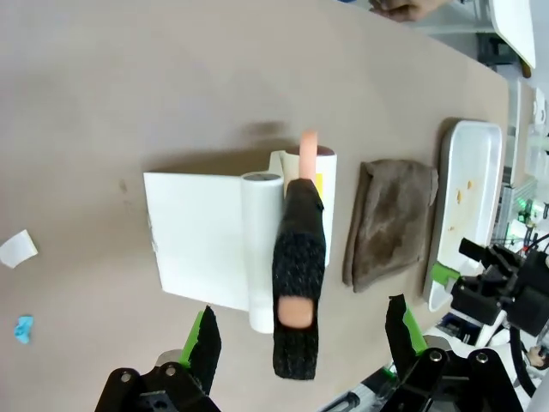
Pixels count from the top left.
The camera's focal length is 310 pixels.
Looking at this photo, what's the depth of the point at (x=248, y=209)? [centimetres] 17.8 centimetres
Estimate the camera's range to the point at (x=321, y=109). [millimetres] 295 millimetres
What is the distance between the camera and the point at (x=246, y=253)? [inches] 7.6 inches
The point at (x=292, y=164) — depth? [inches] 9.6 inches
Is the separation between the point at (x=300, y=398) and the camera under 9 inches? nope
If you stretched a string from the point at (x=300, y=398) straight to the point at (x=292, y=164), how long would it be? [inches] 14.6 inches
